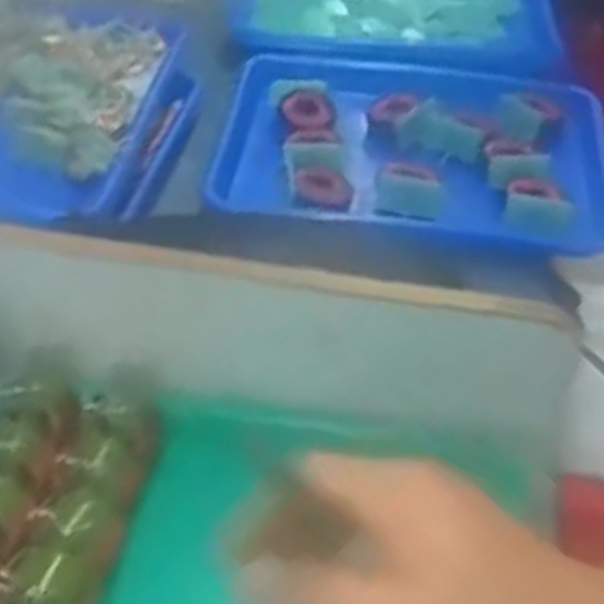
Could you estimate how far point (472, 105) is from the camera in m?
0.924

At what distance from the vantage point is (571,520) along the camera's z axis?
91.5 cm

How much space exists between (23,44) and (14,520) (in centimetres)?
46.7

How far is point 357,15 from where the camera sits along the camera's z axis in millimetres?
1128

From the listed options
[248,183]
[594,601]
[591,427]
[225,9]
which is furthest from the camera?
[225,9]

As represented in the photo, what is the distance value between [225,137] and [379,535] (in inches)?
22.87

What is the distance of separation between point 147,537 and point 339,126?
1.474 ft

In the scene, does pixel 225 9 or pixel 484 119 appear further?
pixel 225 9

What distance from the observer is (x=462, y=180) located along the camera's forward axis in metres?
0.858

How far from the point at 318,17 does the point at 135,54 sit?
0.274m

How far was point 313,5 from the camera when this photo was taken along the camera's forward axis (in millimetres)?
1127

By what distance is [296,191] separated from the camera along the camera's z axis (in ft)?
2.656

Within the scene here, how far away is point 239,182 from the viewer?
83.0 cm

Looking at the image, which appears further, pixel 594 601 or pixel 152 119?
pixel 152 119

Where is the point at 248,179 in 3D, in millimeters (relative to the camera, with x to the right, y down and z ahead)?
(-43, -99, 831)

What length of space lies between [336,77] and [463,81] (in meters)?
0.118

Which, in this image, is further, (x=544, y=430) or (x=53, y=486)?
(x=544, y=430)

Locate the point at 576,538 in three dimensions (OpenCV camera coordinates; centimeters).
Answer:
(24.4, 21.0, 91.4)

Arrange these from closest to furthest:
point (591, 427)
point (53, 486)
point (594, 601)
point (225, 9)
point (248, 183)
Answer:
point (594, 601) → point (53, 486) → point (248, 183) → point (591, 427) → point (225, 9)

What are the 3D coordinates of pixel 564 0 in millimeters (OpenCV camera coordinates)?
(575, -661, 2214)

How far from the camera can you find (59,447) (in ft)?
2.069

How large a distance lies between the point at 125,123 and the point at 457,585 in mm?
565

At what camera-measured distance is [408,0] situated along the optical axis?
1.145 m
